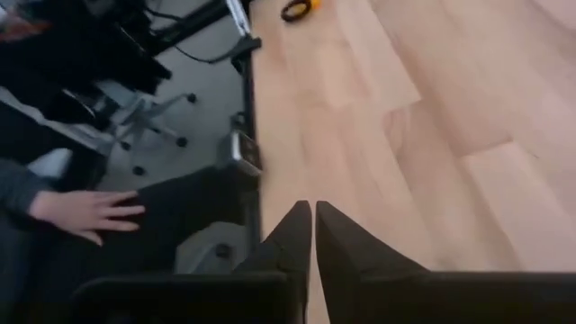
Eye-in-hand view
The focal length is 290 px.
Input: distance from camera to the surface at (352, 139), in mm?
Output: 314mm.
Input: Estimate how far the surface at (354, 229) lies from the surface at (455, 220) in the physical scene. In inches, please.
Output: 7.6in.
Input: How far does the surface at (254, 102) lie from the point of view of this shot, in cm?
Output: 42.4cm.
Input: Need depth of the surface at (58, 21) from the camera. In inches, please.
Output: 50.1in.
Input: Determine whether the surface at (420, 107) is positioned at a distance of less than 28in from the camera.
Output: Yes.
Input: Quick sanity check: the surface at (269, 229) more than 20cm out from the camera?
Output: Yes.
